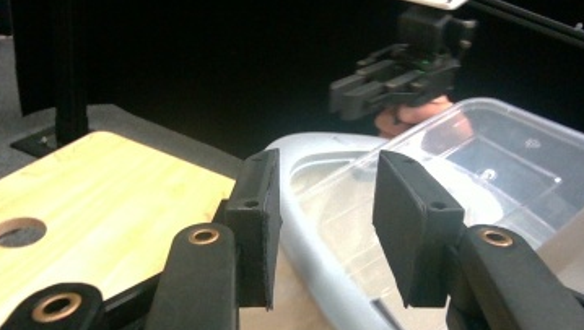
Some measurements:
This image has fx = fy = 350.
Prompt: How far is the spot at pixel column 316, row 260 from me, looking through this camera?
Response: Looks like 14.0 cm.

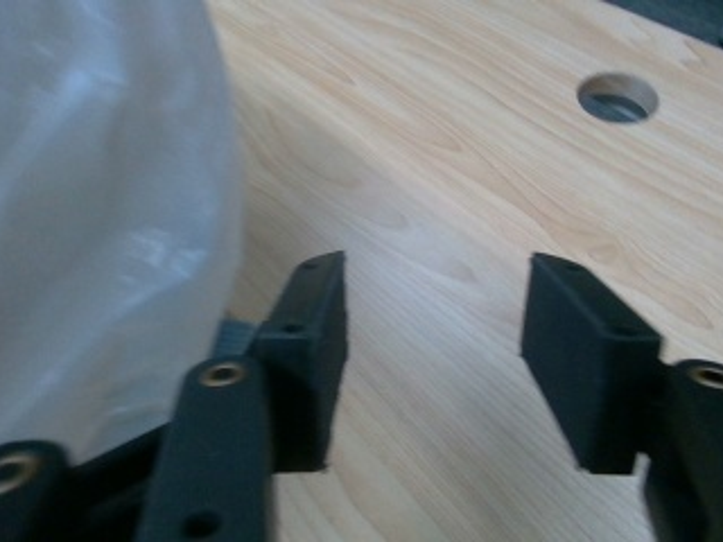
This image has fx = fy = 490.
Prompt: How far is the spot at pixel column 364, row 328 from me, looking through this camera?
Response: Looks like 24.2 cm.

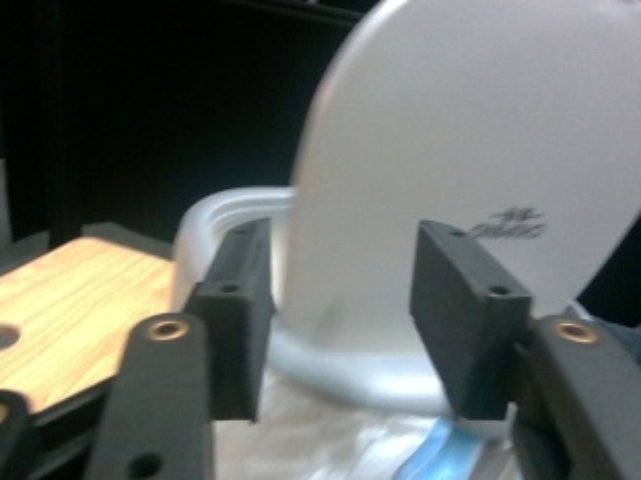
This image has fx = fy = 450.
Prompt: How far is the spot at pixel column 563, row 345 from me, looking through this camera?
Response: Looks like 6.7 cm.

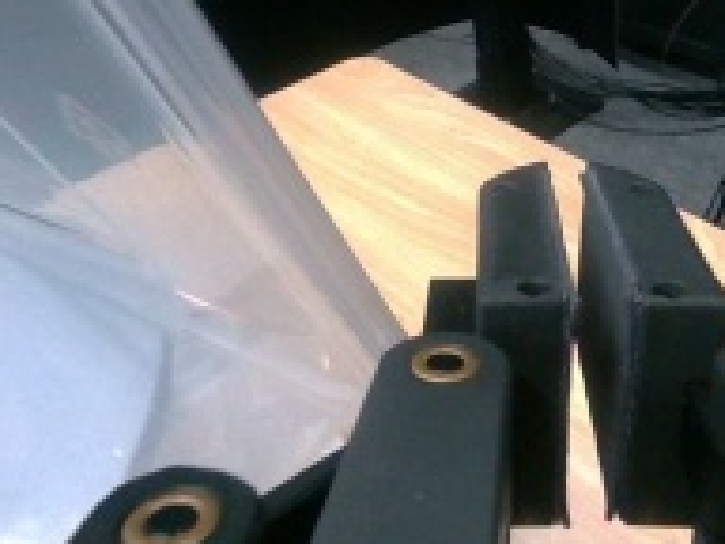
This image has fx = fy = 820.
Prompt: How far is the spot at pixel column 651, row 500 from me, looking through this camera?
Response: Looks like 8.2 cm.

